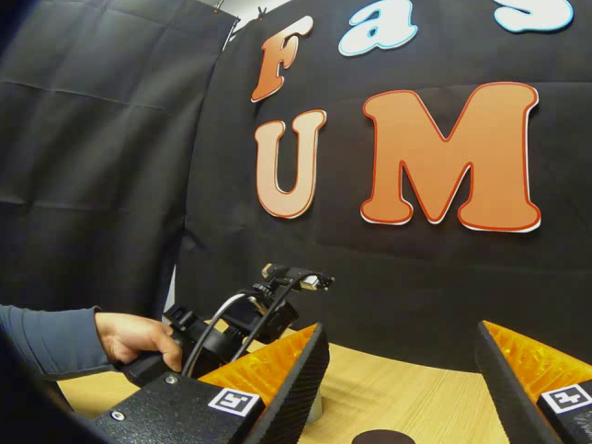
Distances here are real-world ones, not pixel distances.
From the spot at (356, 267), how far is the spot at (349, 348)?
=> 24.6cm
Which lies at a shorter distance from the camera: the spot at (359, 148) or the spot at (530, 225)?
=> Closer: the spot at (530, 225)
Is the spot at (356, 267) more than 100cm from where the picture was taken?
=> no
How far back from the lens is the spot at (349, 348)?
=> I'd estimate 65.9cm.
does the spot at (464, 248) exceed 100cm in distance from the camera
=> no
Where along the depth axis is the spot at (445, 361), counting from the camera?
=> Roughly 48.8cm from the viewpoint.
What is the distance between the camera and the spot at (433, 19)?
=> Looks like 44.6cm.
